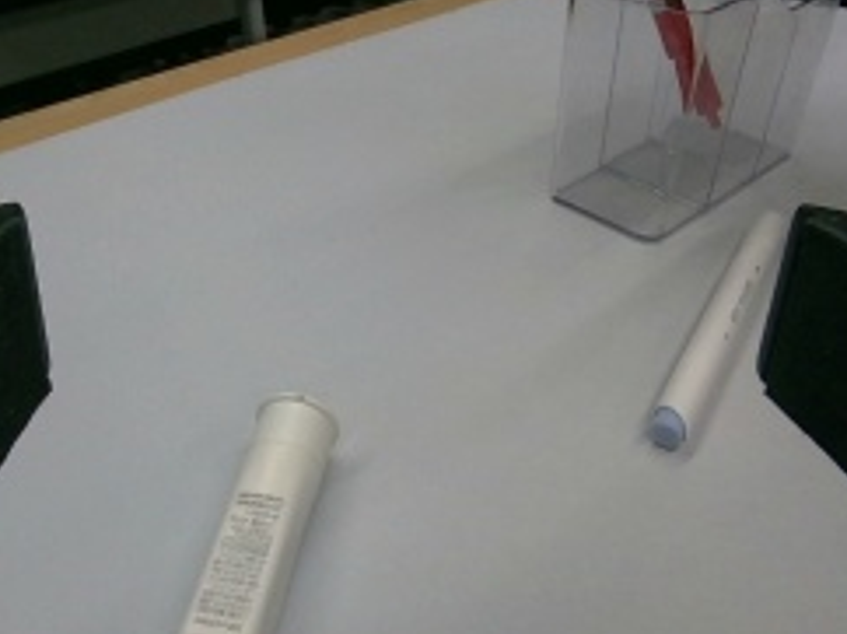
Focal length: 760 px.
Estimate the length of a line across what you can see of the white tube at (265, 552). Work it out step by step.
True size ≈ 2.1 cm
Edge pixels: (217, 535), (293, 563)
Apparent size = sqrt((293 - 217)^2 + (563 - 535)^2) = 81 px
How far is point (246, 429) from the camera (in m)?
0.263
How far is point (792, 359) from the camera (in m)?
0.087
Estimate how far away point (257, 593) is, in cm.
19.1
